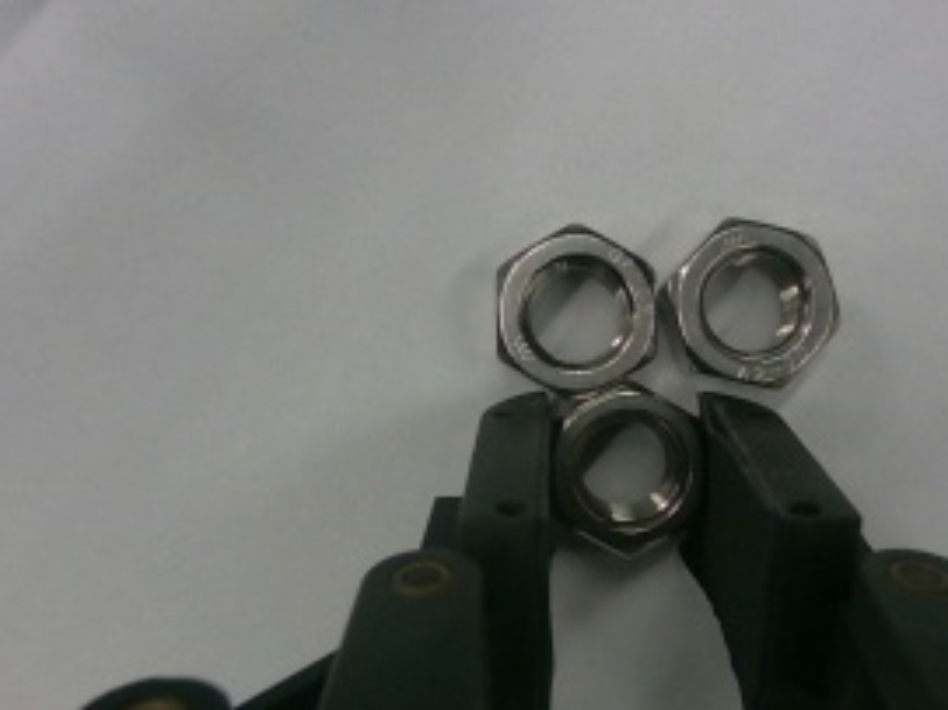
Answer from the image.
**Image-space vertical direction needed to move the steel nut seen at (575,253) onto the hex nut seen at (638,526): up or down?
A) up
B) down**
B

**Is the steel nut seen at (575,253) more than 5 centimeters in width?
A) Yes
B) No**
B

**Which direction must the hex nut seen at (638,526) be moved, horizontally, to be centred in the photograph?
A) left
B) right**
A

